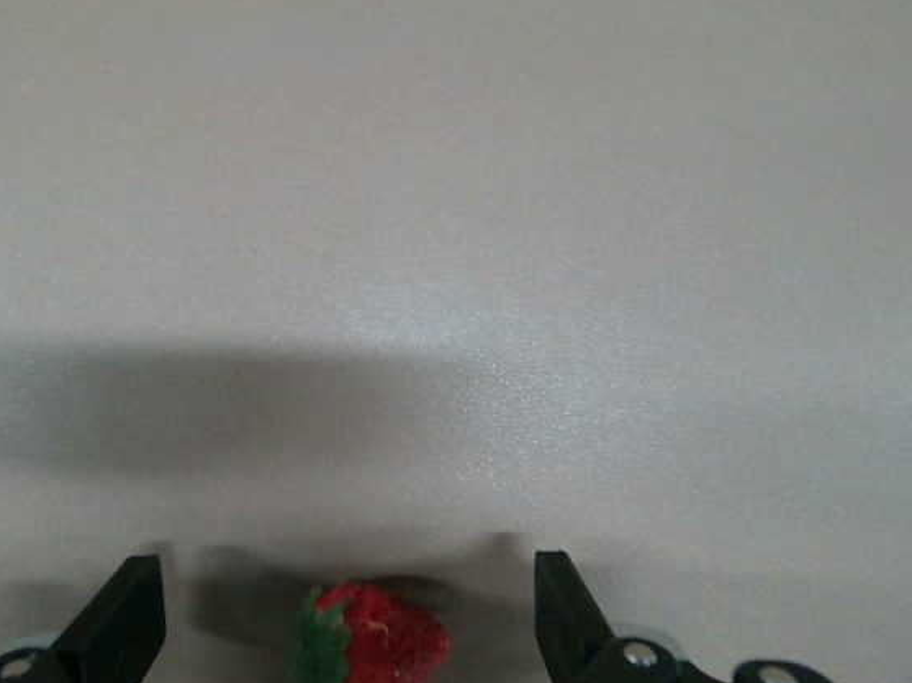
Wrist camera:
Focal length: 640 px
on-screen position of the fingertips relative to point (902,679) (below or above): Above.
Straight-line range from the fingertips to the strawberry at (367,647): 34 millimetres.
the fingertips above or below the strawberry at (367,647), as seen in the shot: Above.
